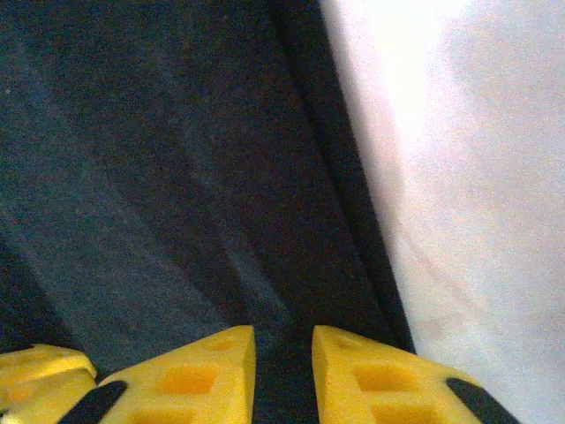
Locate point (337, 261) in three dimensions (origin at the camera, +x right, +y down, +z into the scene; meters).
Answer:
(0.014, 0.011, 0.081)

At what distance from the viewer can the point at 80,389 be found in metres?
0.159

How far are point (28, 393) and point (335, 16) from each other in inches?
7.23

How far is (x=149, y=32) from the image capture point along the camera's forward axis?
0.267 ft

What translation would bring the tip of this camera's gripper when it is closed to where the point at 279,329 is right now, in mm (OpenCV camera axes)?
(-1, -2, 4)

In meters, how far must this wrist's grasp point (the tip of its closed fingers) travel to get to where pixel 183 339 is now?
0.045

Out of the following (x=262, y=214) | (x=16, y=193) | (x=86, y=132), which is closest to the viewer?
(x=262, y=214)

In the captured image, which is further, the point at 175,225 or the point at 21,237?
the point at 21,237

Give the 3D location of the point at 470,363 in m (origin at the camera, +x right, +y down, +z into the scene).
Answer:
(0.042, 0.033, 0.075)

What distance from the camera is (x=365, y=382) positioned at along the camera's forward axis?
0.070 m

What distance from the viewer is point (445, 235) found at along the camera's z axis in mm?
68

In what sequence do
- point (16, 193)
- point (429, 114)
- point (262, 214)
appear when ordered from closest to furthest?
1. point (429, 114)
2. point (262, 214)
3. point (16, 193)

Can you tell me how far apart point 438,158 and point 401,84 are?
15 millimetres

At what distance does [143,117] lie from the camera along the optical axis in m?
0.093

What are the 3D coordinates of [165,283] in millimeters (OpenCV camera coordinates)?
(-37, 23, 114)

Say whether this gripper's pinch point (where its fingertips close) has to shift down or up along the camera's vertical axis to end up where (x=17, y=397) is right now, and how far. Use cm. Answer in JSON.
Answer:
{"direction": "down", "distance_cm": 4.3}

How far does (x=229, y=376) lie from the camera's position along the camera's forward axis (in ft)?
0.217

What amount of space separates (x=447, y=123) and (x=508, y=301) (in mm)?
36

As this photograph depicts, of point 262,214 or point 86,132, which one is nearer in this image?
point 262,214

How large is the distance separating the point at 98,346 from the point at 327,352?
0.125 m

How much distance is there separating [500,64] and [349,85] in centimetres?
2.5

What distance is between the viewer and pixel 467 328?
0.072 m

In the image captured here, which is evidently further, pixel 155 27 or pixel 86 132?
pixel 86 132

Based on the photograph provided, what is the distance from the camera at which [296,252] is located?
85 millimetres

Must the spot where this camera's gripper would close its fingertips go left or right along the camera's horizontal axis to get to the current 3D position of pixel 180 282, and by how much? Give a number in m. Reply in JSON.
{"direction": "left", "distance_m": 0.033}

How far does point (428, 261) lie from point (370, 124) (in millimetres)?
31

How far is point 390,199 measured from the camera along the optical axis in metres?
0.071
